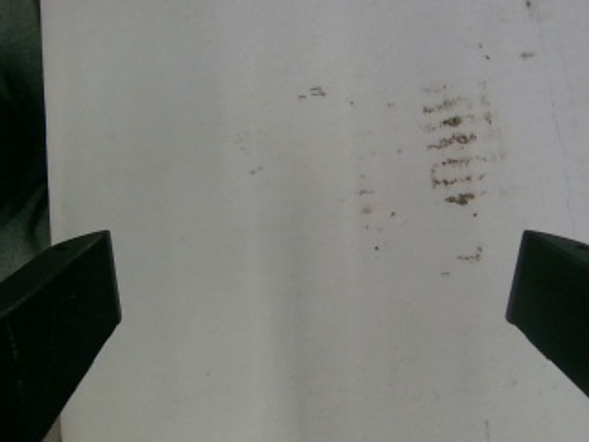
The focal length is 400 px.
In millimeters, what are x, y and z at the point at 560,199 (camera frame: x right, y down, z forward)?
(152, -12, 235)

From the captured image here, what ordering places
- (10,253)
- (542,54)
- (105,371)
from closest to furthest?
1. (105,371)
2. (542,54)
3. (10,253)

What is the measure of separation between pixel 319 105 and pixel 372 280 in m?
0.105

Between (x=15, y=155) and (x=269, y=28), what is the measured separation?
239 mm

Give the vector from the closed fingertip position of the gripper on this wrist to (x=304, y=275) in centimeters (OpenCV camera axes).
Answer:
(0.2, 2.4, 11.5)

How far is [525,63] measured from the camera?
24.0cm

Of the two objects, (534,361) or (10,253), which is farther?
(10,253)

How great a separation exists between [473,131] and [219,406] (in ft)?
0.699

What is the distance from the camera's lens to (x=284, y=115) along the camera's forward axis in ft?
0.765

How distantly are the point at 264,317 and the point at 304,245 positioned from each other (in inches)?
1.83

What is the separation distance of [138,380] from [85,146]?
0.453ft

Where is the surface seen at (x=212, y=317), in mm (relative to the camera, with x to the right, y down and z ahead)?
(-46, 55, 224)

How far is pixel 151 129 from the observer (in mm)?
230

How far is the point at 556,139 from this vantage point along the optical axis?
23.7 centimetres

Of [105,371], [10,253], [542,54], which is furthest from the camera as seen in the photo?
[10,253]

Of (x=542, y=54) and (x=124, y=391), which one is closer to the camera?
(x=124, y=391)

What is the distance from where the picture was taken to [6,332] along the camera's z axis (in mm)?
58

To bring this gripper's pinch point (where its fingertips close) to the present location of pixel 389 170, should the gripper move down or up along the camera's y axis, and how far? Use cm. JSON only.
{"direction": "up", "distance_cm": 3.6}

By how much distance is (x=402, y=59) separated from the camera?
0.238 metres

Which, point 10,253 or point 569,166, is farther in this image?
point 10,253

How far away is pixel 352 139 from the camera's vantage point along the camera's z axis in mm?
234

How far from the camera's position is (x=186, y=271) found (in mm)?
225

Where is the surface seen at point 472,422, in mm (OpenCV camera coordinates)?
(98, 112, 225)

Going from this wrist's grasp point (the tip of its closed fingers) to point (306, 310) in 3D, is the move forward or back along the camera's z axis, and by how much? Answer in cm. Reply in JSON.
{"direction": "forward", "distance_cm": 11.3}

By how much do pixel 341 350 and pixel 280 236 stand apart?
72 millimetres

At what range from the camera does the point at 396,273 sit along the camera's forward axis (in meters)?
0.229

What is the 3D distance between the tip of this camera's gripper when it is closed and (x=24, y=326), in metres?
0.070
